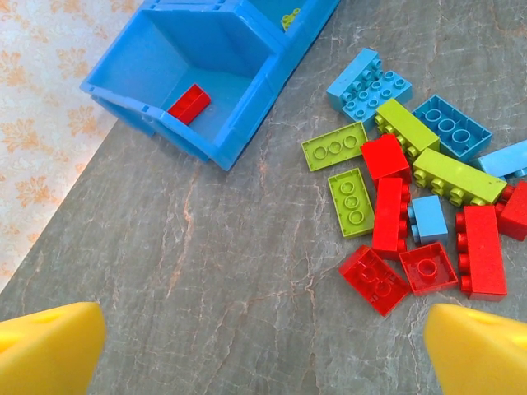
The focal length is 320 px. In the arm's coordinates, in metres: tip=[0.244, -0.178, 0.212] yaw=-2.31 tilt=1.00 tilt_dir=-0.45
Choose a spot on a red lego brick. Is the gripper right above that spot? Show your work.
Red lego brick: at (383, 288)
Going straight down, the gripper lands at: (373, 350)
Error right in the image ~ 0.016 m
Error up in the image ~ 0.045 m
Image right, in the arm's axes = (cos(yaw), sin(yaw)) = (cos(-2.31), sin(-2.31)) = (-0.674, -0.739)
Image up, in the arm's axes = (-sin(yaw), cos(yaw)) = (0.739, -0.674)
Move = error right * image right + error up * image up = 0.016 * (-0.674, -0.739) + 0.045 * (0.739, -0.674) = (0.022, -0.042) m
New position = tip + move = (0.244, -0.178) + (0.022, -0.042) = (0.266, -0.220) m
Length of the move = sqrt(0.022**2 + (-0.042)**2) = 0.047 m
Lined up (within 0.02 m)? 0.047 >= 0.02, so no
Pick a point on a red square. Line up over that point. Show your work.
Red square: at (426, 265)
Going straight down, the gripper lands at: (373, 350)
Error right in the image ~ 0.052 m
Error up in the image ~ 0.058 m
Image right, in the arm's axes = (cos(yaw), sin(yaw)) = (cos(-2.31), sin(-2.31)) = (-0.674, -0.739)
Image up, in the arm's axes = (-sin(yaw), cos(yaw)) = (0.739, -0.674)
Move = error right * image right + error up * image up = 0.052 * (-0.674, -0.739) + 0.058 * (0.739, -0.674) = (0.008, -0.078) m
New position = tip + move = (0.244, -0.178) + (0.008, -0.078) = (0.252, -0.256) m
Length of the move = sqrt(0.008**2 + (-0.078)**2) = 0.078 m
Lined up to begin with (within 0.02 m)? 0.078 >= 0.02, so no
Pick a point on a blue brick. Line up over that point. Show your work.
Blue brick: at (464, 137)
Going straight down, the gripper lands at: (373, 350)
Error right in the image ~ 0.104 m
Error up in the image ~ 0.161 m
Image right, in the arm's axes = (cos(yaw), sin(yaw)) = (cos(-2.31), sin(-2.31)) = (-0.674, -0.739)
Image up, in the arm's axes = (-sin(yaw), cos(yaw)) = (0.739, -0.674)
Move = error right * image right + error up * image up = 0.104 * (-0.674, -0.739) + 0.161 * (0.739, -0.674) = (0.049, -0.185) m
New position = tip + move = (0.244, -0.178) + (0.049, -0.185) = (0.293, -0.363) m
Length of the move = sqrt(0.049**2 + (-0.185)**2) = 0.191 m
Lined up to begin with (within 0.02 m)? 0.191 >= 0.02, so no
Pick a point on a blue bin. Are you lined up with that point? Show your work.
Blue bin: at (229, 47)
Going straight down, the gripper lands at: (373, 350)
Error right in the image ~ -0.112 m
Error up in the image ~ 0.351 m
Image right, in the arm's axes = (cos(yaw), sin(yaw)) = (cos(-2.31), sin(-2.31)) = (-0.674, -0.739)
Image up, in the arm's axes = (-sin(yaw), cos(yaw)) = (0.739, -0.674)
Move = error right * image right + error up * image up = -0.112 * (-0.674, -0.739) + 0.351 * (0.739, -0.674) = (0.335, -0.154) m
New position = tip + move = (0.244, -0.178) + (0.335, -0.154) = (0.579, -0.332) m
Length of the move = sqrt(0.335**2 + (-0.154)**2) = 0.369 m
Lined up (within 0.02 m)? 0.369 >= 0.02, so no
